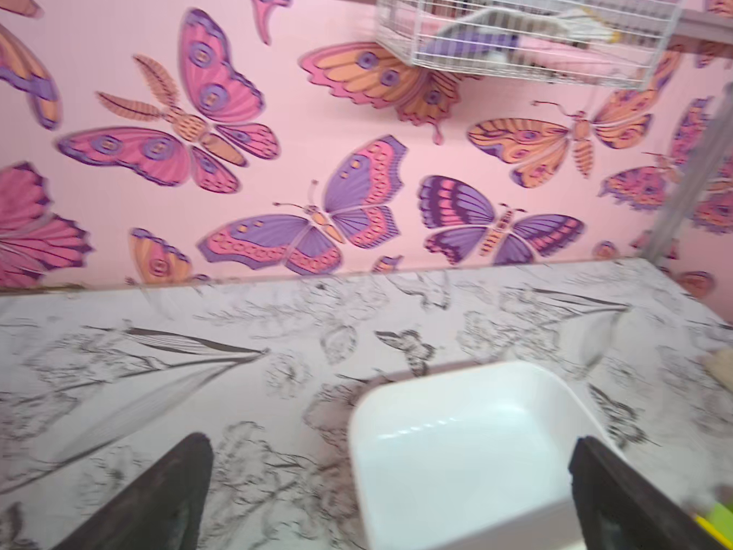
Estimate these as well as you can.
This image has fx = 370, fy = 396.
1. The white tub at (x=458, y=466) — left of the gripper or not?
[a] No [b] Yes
[a] No
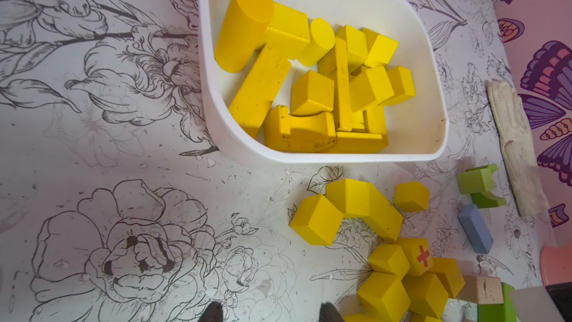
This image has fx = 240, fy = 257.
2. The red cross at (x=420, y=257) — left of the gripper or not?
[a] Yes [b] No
[b] No
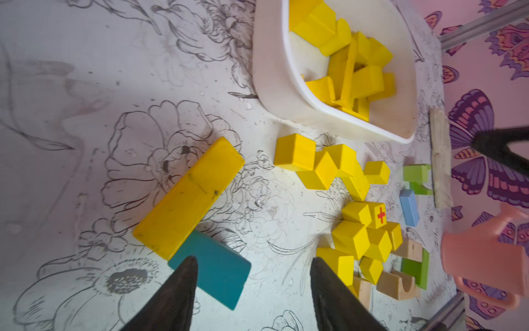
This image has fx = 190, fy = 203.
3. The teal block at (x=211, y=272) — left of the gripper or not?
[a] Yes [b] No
[a] Yes
